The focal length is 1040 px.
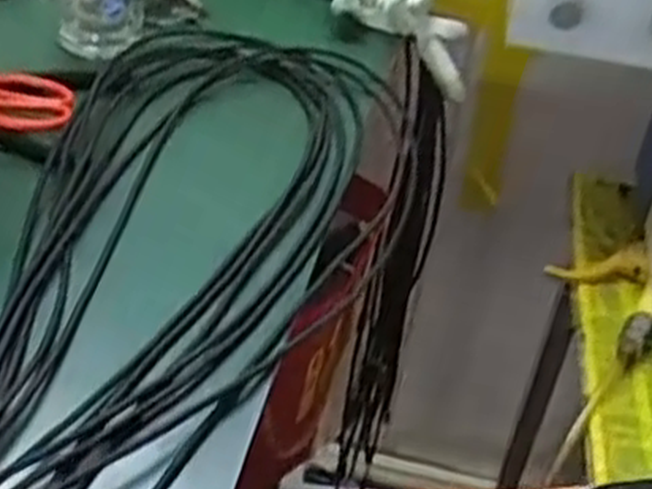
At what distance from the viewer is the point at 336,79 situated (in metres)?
0.745

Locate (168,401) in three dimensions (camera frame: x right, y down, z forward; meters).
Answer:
(-0.072, 0.071, 0.469)

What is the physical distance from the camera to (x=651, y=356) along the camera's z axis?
2.813 ft

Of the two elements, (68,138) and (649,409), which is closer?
(68,138)

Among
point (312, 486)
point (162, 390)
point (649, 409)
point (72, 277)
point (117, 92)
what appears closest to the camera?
point (162, 390)

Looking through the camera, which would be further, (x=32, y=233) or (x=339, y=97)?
(x=339, y=97)

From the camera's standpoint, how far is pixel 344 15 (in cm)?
85.8

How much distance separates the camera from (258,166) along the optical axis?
2.864ft

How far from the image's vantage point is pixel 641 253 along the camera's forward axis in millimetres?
926

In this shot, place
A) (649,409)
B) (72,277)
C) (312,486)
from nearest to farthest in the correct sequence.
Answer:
(72,277) → (649,409) → (312,486)

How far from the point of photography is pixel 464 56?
0.893 m

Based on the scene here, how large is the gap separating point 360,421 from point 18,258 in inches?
26.32

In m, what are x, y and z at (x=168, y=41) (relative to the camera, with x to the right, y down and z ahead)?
(-0.117, -0.150, 0.762)

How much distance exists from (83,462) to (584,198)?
0.665 metres

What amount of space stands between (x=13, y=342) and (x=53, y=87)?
0.771 ft

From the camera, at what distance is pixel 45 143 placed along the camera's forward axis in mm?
637

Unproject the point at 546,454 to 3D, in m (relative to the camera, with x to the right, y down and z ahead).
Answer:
(0.299, 0.286, 1.447)

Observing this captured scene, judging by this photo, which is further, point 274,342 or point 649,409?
point 649,409

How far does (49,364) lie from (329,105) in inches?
11.70

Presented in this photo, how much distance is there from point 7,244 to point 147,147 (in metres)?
0.096

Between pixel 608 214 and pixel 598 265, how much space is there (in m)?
0.088

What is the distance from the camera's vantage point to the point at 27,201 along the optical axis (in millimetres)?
598

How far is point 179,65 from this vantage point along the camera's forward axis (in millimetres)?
737
